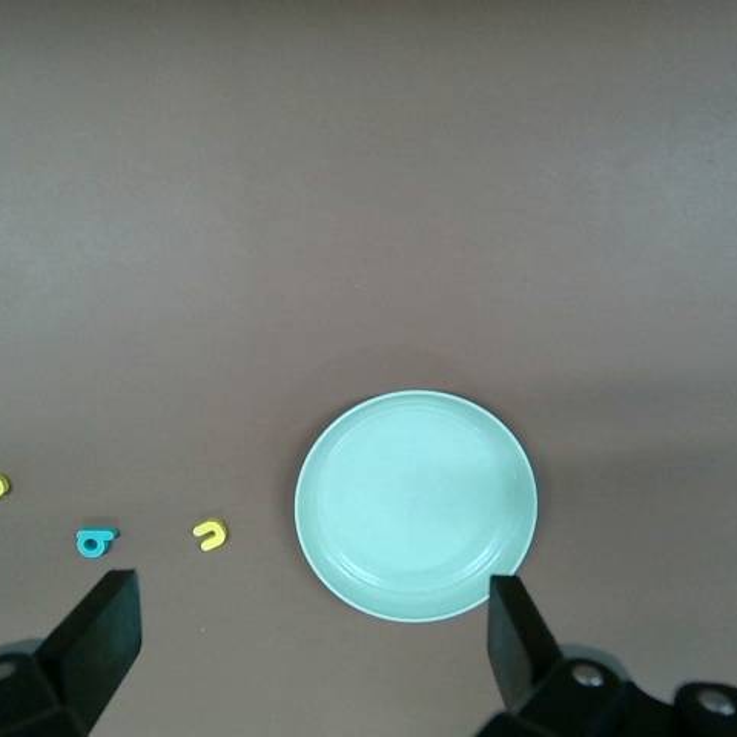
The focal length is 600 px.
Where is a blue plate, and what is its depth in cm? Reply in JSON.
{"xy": [418, 484], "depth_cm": 50.2}
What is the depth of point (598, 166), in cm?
47.2
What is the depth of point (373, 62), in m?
0.462
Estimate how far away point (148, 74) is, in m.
0.463
